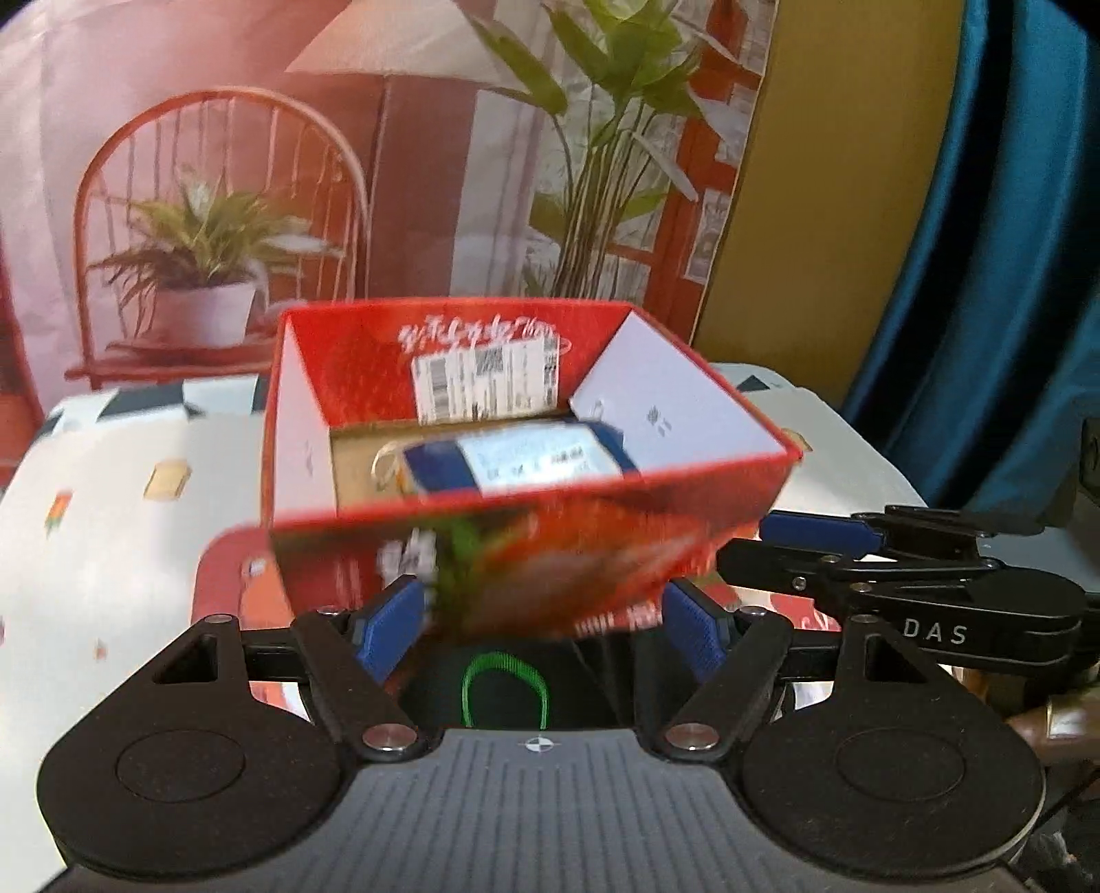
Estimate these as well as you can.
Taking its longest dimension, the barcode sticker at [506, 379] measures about 129 mm.
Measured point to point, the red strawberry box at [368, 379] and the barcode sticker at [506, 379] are 120 mm apart.
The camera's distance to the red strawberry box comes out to 399 mm.
